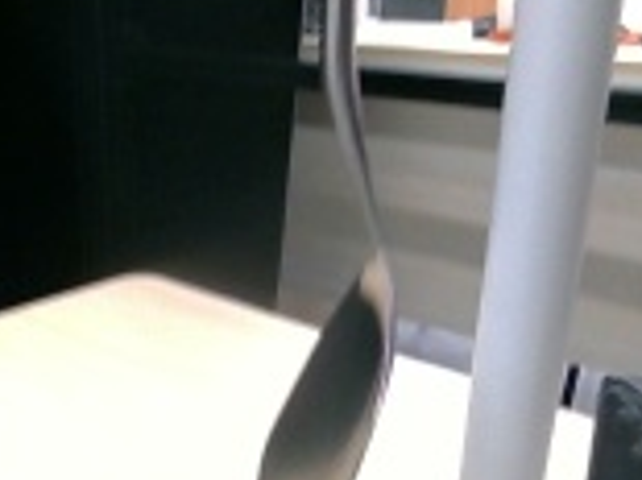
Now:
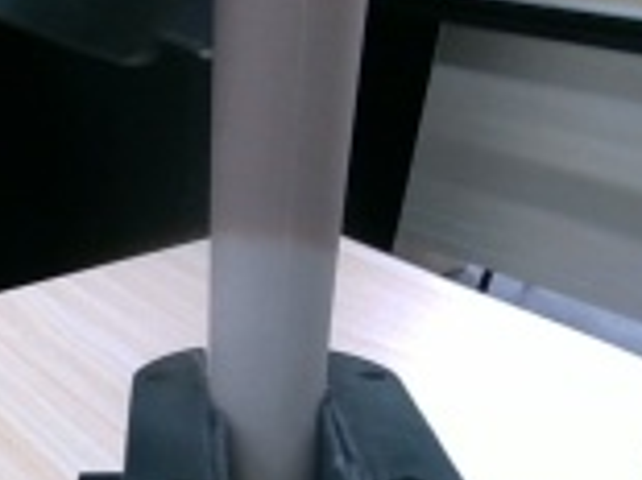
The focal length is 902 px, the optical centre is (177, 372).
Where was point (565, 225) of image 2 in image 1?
[436, 265]
